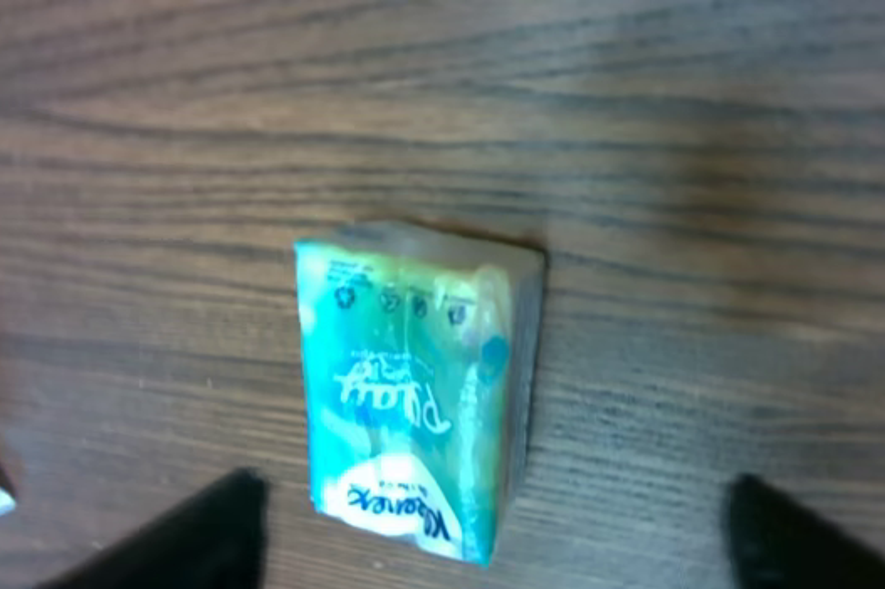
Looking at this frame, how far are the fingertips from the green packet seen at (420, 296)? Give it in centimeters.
About 4.0 centimetres
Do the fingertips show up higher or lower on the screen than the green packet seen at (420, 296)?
Lower
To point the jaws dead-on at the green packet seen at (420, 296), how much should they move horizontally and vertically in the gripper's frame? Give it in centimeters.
1.7 centimetres to the left / 2.9 centimetres up
